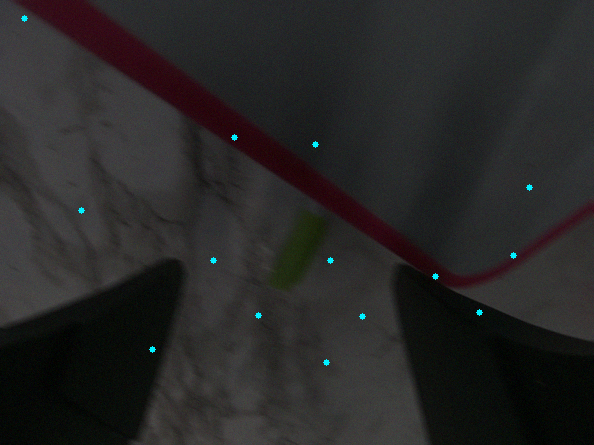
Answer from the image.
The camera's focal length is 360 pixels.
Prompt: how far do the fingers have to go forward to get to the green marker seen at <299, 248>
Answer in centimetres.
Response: 1.9 centimetres.

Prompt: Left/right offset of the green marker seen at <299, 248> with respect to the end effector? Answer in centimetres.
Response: Right 0.6 centimetres.

